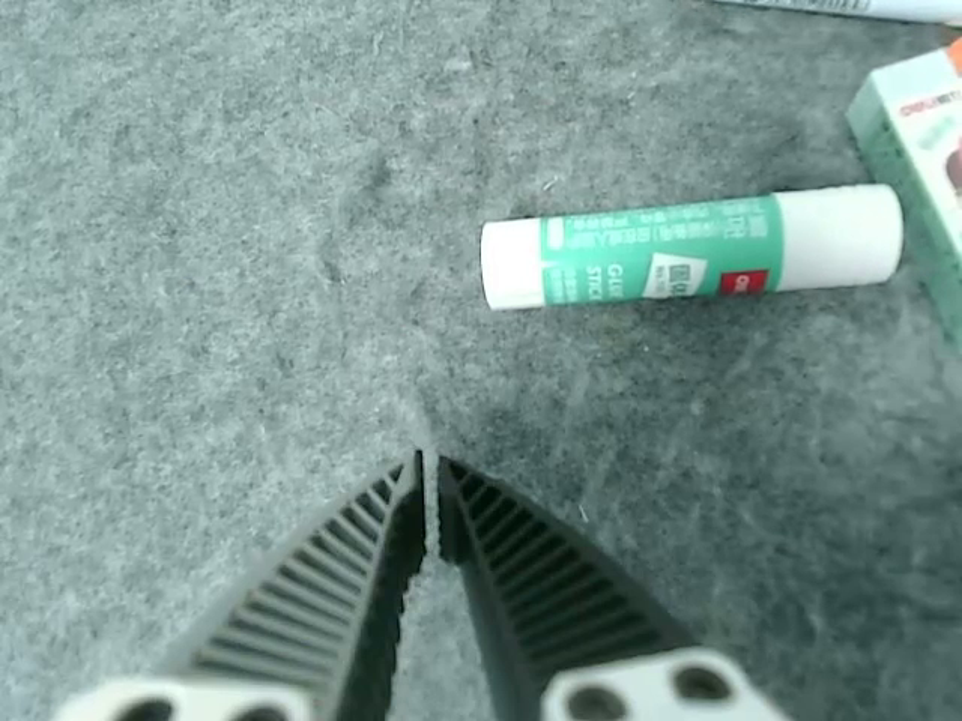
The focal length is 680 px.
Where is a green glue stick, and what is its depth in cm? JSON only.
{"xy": [836, 236], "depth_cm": 12.9}
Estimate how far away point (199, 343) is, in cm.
17.6
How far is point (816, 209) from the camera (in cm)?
13.1
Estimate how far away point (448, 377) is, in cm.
15.9
